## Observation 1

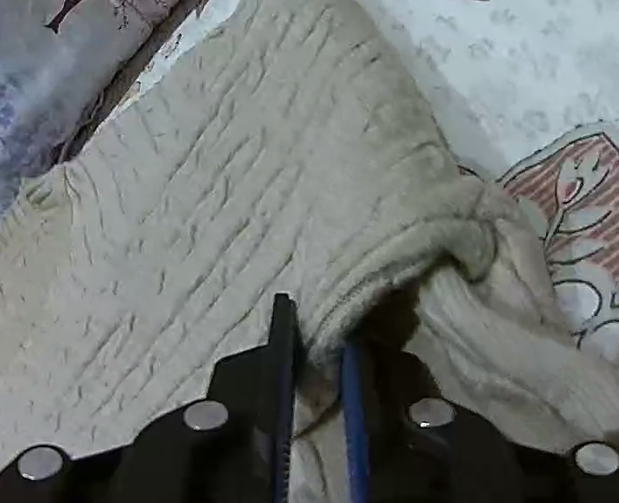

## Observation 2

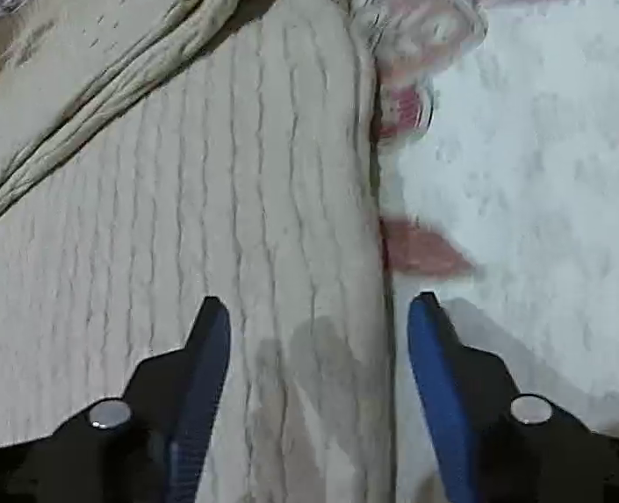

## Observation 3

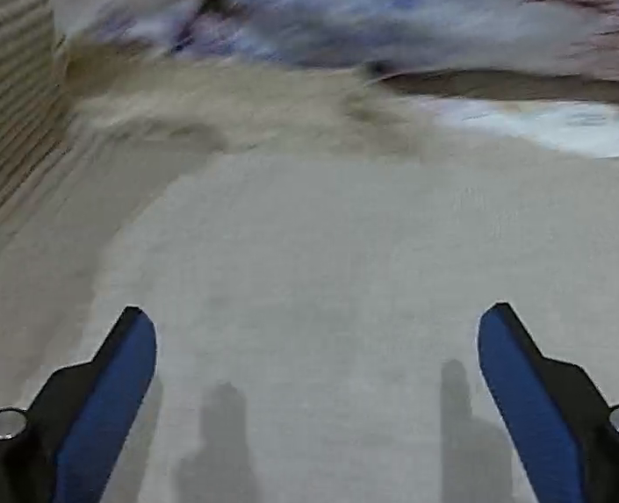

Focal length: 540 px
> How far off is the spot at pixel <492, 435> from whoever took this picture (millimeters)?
148 mm
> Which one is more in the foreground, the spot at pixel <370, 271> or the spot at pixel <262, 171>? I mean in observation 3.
The spot at pixel <370, 271>
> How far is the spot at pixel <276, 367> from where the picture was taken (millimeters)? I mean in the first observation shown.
97 mm
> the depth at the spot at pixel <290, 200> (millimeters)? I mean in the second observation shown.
164 mm
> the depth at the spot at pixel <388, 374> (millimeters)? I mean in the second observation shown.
131 mm
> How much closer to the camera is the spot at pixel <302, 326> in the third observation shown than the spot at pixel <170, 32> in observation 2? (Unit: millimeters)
60 mm
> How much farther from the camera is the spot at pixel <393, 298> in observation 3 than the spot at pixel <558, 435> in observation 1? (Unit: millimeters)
96 mm
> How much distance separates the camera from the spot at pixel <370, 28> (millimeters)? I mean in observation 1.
148 mm
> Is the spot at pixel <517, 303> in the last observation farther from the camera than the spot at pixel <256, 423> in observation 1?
Yes
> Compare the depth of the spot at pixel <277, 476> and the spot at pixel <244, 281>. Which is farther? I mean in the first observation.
The spot at pixel <244, 281>
